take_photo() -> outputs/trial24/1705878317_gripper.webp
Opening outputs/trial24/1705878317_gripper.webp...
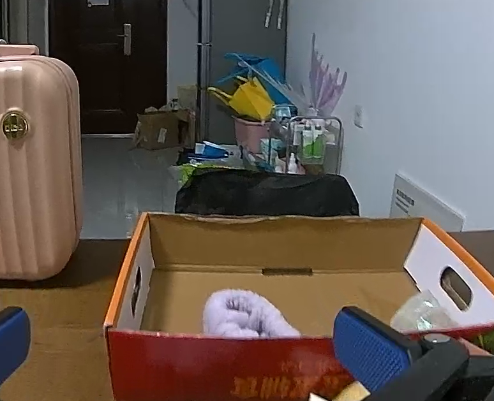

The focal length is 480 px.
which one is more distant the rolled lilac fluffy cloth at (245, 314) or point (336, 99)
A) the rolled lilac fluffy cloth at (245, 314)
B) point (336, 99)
B)
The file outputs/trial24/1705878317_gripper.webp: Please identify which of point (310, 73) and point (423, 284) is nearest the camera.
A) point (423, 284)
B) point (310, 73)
A)
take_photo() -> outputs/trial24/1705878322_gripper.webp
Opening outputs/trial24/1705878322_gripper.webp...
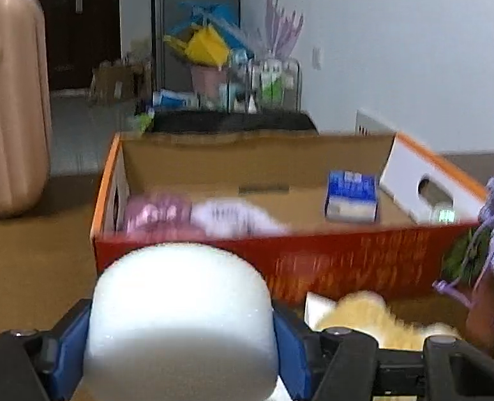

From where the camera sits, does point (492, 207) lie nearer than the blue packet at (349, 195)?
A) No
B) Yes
B)
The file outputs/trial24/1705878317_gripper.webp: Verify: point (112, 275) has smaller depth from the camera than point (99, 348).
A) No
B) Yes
A)
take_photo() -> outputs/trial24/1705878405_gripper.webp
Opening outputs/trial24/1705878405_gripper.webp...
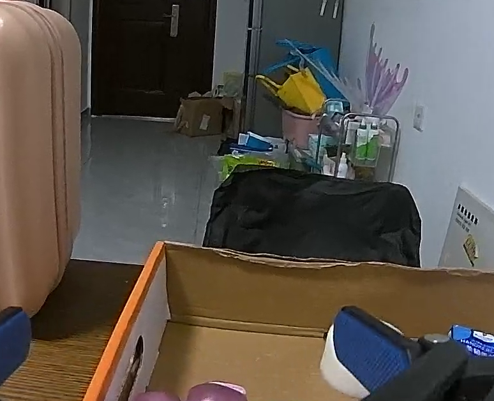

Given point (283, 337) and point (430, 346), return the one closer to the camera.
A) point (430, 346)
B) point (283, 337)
A)
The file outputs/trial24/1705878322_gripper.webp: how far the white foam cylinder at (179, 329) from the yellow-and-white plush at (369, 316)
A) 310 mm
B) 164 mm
B)
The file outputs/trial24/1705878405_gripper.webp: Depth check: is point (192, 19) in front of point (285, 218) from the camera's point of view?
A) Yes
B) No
B)
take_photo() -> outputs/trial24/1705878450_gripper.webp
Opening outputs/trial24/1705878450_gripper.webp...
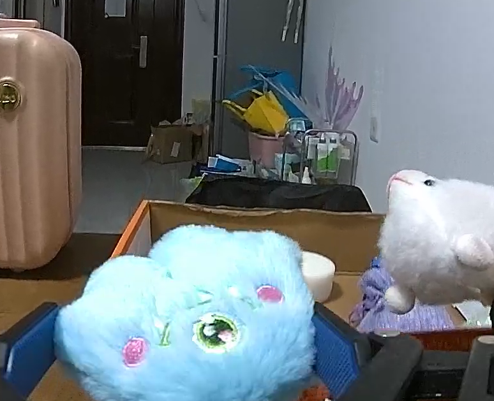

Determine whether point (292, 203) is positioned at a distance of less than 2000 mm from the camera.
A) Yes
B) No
A)
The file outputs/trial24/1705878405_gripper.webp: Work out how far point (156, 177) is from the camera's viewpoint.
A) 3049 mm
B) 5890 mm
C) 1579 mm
A)
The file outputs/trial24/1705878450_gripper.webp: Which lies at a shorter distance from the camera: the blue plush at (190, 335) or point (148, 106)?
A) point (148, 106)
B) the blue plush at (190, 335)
B)
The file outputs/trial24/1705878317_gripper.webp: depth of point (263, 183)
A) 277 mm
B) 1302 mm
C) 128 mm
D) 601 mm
B)
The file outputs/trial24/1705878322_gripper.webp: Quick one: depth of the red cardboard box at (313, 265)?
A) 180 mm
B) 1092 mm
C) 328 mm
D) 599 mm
C)
